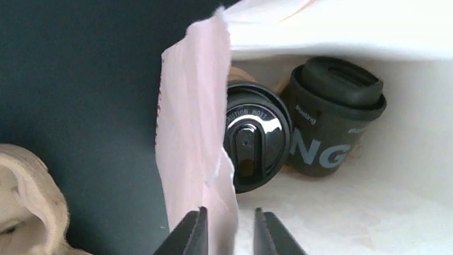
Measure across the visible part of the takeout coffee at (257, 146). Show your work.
Actual size ≈ 7.7 cm
Opposite edges: (254, 189), (262, 85)
Size in pixels = √((262 − 254)² + (189 − 85)²) = 104 px
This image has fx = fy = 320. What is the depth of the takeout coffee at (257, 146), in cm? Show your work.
Depth = focal length × actual size / size in pixels = 320 × 7.7 / 104 = 23.7 cm
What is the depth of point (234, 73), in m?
0.309
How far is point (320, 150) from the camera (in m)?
0.286
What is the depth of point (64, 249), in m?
0.279
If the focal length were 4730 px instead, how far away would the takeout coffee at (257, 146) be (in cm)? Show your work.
Depth = focal length × actual size / size in pixels = 4730 × 7.7 / 104 = 350.2 cm
